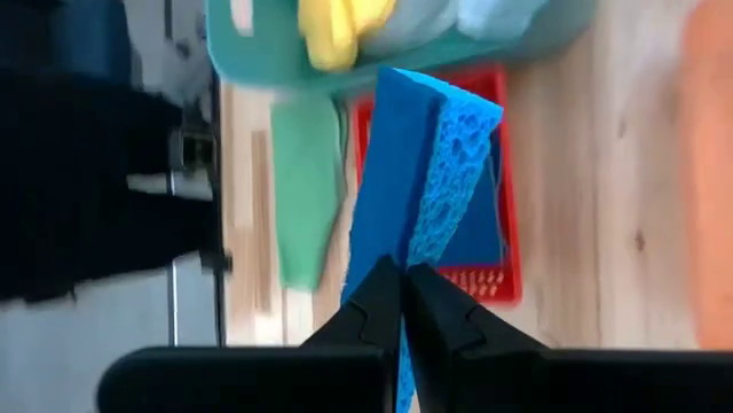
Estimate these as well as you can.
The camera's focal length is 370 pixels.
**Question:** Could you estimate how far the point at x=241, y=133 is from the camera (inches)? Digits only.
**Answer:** 17.4

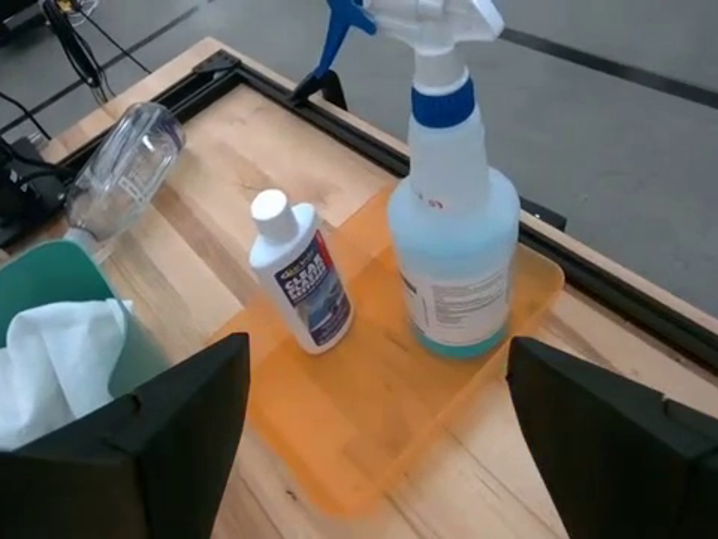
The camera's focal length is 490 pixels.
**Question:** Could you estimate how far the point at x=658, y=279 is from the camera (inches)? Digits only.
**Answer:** 53.8

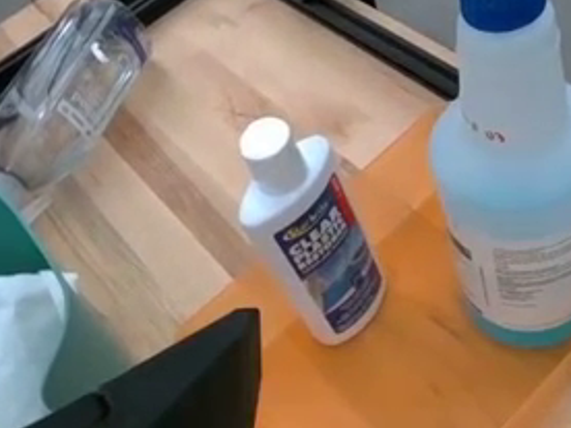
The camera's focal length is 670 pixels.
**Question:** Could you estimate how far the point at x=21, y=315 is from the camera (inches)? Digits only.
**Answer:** 17.2

